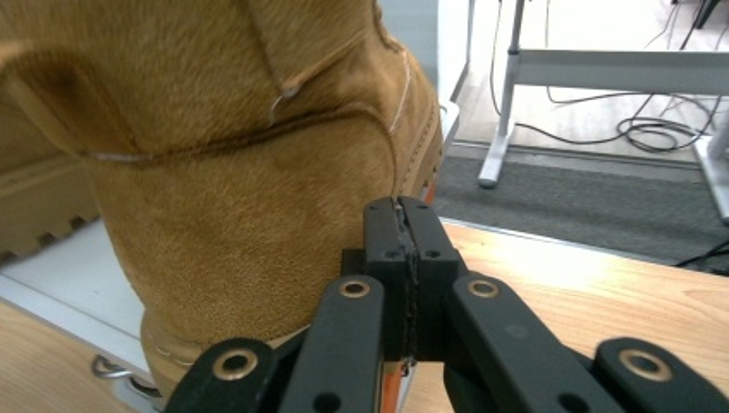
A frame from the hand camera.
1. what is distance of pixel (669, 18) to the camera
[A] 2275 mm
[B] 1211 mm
[A]
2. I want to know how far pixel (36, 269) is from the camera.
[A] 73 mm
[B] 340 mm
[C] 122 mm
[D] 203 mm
[D]
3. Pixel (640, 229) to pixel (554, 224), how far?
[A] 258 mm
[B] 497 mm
[A]
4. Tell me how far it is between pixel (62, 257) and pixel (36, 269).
13 mm
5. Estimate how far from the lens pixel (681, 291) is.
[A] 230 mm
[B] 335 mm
[B]
